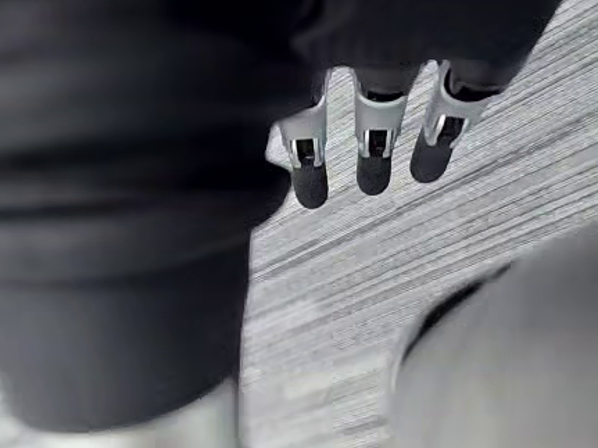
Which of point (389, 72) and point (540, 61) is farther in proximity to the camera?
point (540, 61)

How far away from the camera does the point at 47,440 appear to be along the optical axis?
0.07 meters

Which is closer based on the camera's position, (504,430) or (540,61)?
(504,430)

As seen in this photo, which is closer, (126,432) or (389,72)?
(126,432)

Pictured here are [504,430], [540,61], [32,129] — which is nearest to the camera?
[32,129]

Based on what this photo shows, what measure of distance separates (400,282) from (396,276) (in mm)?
12

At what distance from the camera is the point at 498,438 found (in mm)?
112

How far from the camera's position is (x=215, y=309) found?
7.2cm

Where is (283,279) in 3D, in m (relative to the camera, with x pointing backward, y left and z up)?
(-0.781, 0.029, -0.105)

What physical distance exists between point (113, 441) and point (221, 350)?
2.3cm

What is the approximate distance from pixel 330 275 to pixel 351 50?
2.244 feet

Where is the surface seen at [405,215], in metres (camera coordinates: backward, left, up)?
(-0.702, -0.179, 0.013)

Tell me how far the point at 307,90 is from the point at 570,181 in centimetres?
67.5

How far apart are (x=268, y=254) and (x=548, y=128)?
0.51 metres

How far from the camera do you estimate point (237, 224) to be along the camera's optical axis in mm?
67

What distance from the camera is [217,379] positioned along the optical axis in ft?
0.25

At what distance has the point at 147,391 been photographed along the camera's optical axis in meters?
0.07

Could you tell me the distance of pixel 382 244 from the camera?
712 mm

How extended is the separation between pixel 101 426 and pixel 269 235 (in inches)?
29.12

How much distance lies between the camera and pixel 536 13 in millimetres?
75

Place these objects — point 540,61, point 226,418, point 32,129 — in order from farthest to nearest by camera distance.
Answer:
point 540,61 > point 226,418 > point 32,129

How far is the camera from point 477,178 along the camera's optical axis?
2.170ft

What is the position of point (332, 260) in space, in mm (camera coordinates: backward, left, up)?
(-747, -60, -66)
